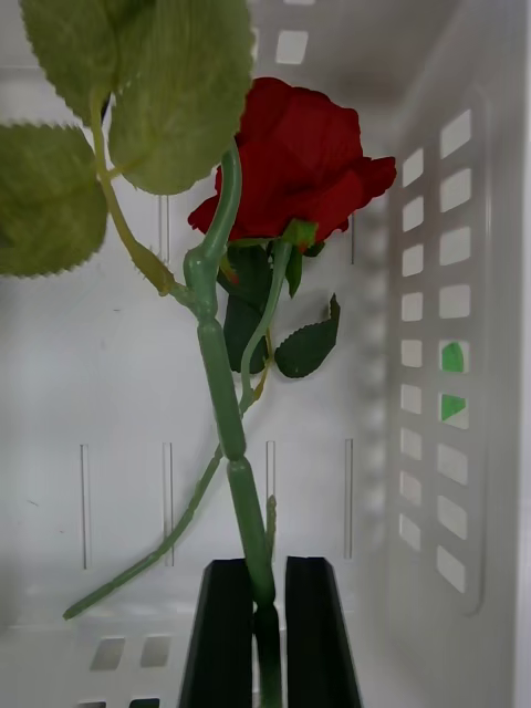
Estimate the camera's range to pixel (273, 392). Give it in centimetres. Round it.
Somewhere near 25 cm.

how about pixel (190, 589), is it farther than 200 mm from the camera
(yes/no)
yes

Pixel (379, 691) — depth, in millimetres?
About 214 mm from the camera.

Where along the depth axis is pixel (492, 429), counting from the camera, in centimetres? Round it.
Approximately 17 cm.

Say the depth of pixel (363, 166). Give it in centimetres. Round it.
17 cm from the camera.

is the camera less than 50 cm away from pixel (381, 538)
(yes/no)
yes

